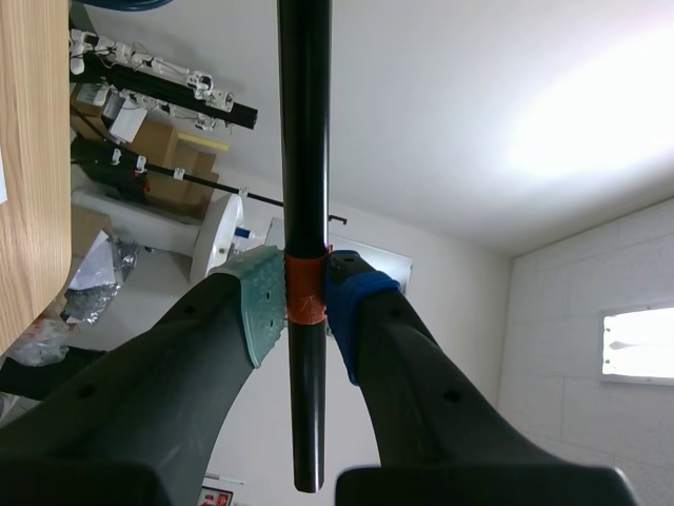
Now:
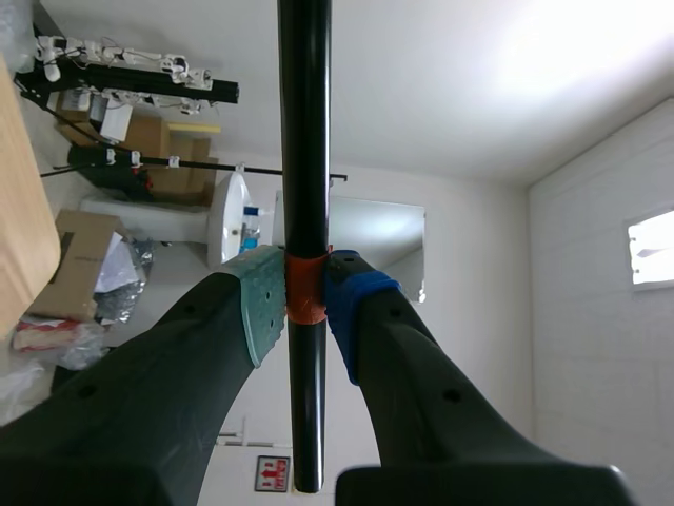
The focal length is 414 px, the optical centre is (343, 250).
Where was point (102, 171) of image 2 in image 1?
[103, 168]
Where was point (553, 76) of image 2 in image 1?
[556, 163]
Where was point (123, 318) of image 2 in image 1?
[91, 320]
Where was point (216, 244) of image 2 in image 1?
[202, 259]
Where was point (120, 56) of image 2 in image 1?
[148, 63]
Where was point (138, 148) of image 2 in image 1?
[144, 152]
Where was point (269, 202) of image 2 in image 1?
[261, 228]
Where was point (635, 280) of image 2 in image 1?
[604, 370]
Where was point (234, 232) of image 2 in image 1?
[221, 250]
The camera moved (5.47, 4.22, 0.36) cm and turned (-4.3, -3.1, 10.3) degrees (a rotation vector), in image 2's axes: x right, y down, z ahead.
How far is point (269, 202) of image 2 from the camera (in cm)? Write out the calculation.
Match in image 1: (261, 228)
Lens distortion: small
Corrected for the turn = (261, 228) rotated by (4.3, 3.1, -10.3) degrees = (278, 210)
Shift in x = 278 - 269 = 9 px, too small to triangulate
Estimated depth ≈ 251.8 cm
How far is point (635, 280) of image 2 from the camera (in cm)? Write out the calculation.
Match in image 1: (604, 370)
Lens distortion: small
Corrected for the turn = (604, 370) rotated by (4.3, 3.1, -10.3) degrees = (647, 290)
Shift in x = 647 - 635 = 12 px
Pixels from centre = 647 - 343 = 304 px
Depth = (focal length · move right - pixels from centre · move ahead) / shift = (414 · 5.47 - 304 · 0.36) / 12 = (2264.58 - 109.44) / 12 = 2155.14 / 12 = 179.6 cm
